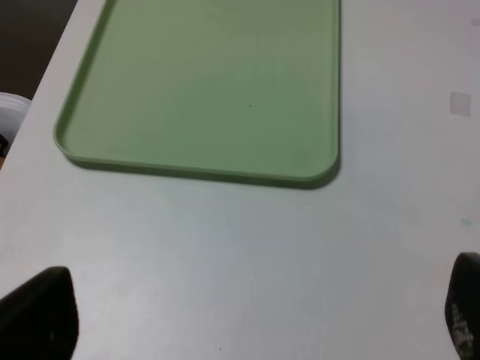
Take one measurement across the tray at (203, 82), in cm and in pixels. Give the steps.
True span ≈ 26.8 cm
Opposite edges: (71, 92), (339, 94)
Apparent span = √((339 - 71)² + (94 - 92)²) = 268 px
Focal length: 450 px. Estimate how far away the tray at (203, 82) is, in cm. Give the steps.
Depth = focal length · true span / apparent span = 450 · 26.8 / 268 = 45.0 cm
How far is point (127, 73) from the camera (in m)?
0.476
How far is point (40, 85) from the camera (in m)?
0.472
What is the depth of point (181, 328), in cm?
34.3
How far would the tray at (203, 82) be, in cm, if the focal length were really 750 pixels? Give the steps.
Depth = focal length · true span / apparent span = 750 · 26.8 / 268 = 75.0 cm
